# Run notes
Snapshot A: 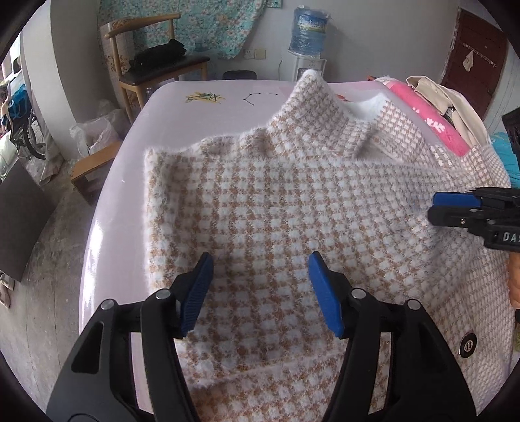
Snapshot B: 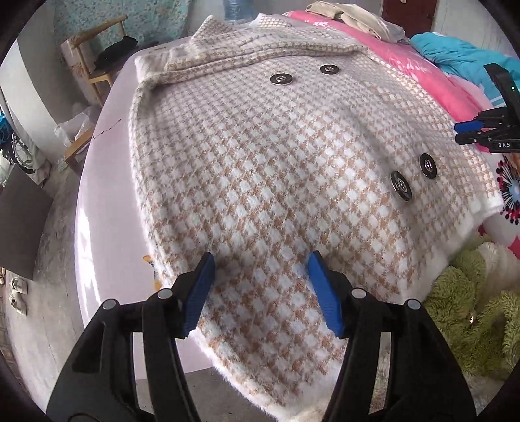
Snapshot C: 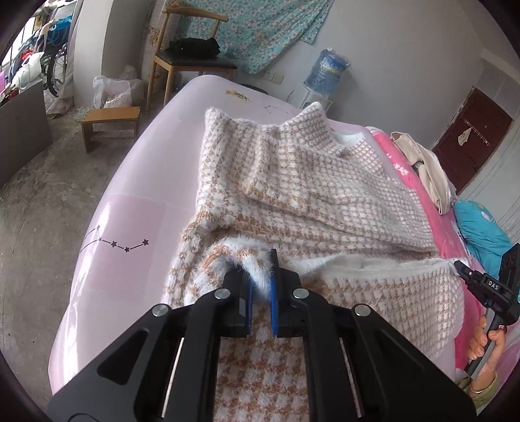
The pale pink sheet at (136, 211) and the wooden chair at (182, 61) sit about 89 centimeters from each other.
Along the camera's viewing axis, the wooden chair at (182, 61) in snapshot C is 69 centimeters out.
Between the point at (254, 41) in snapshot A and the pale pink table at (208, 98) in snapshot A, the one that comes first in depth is the pale pink table at (208, 98) in snapshot A.
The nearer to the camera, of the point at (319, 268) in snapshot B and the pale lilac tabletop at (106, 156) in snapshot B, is the point at (319, 268) in snapshot B.
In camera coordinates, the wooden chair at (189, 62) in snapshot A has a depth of 68 centimeters.
